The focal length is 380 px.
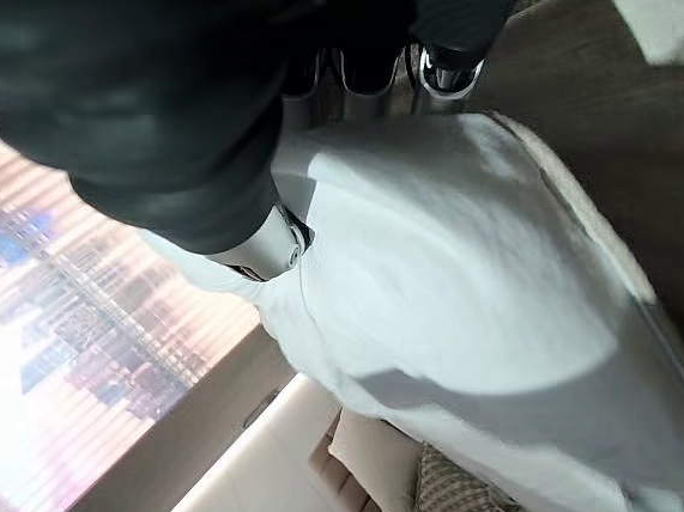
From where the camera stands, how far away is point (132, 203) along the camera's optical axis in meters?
0.074

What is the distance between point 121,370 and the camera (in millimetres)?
1155

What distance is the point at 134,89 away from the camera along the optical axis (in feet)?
0.178

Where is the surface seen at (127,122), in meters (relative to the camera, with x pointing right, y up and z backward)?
(-0.034, 0.021, -0.058)

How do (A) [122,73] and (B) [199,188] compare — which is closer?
(A) [122,73]

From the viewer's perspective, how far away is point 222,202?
0.078m

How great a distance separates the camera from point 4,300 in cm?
98.1

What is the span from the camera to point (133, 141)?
61mm

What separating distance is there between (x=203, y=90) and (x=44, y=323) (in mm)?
1311

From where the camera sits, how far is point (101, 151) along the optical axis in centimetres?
6.1

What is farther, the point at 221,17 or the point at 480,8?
the point at 480,8

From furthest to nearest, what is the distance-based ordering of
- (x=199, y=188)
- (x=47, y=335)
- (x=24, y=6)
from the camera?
(x=47, y=335), (x=199, y=188), (x=24, y=6)

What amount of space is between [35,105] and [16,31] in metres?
0.013

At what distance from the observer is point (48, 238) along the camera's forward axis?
3.445ft

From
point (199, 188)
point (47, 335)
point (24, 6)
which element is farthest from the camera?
point (47, 335)

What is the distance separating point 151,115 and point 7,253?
4.277 feet

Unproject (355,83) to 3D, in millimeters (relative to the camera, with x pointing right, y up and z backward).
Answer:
(3, 45, -100)

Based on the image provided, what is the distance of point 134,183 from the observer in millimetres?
69

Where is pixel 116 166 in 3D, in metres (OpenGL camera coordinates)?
(-0.040, 0.016, -0.064)

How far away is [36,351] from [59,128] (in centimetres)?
131.1

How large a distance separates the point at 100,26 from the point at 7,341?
1.330 m

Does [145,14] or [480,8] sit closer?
[145,14]
